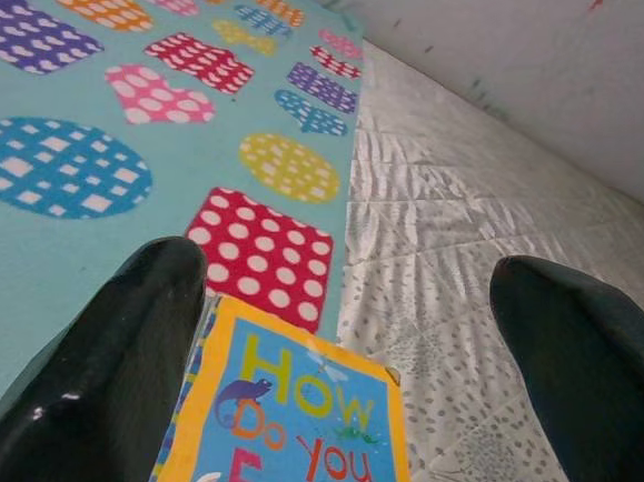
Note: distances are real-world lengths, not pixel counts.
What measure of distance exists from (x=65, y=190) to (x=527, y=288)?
356 millimetres

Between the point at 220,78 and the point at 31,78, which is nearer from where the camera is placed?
the point at 31,78

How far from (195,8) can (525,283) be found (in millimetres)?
836

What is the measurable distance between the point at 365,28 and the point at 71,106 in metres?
1.046

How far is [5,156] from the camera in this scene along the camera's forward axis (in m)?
0.345

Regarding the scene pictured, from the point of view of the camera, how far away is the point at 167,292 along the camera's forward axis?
0.255 feet

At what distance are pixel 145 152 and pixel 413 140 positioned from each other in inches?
20.97

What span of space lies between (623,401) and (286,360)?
0.891 feet

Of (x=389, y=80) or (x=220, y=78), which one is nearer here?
(x=220, y=78)

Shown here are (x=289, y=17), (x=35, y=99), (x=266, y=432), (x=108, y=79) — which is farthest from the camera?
(x=289, y=17)

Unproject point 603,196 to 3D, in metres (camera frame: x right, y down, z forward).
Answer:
(0.808, -0.129, 1.295)

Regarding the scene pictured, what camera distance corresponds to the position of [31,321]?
10.33 inches

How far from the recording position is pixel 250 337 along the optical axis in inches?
12.43

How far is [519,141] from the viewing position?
4.247 feet

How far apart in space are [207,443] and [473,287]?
1.266ft

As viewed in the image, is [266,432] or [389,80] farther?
[389,80]

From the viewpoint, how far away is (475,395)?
0.399 meters

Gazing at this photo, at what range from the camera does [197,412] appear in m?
0.254

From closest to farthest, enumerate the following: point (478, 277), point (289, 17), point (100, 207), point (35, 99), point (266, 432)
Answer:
point (266, 432) < point (100, 207) < point (35, 99) < point (478, 277) < point (289, 17)

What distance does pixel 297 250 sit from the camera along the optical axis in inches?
16.93

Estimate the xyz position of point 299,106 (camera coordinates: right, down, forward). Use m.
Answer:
(-0.033, -0.204, 0.685)

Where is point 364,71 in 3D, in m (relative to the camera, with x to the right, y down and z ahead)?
(0.095, -0.379, 1.011)

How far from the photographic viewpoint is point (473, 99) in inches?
53.70
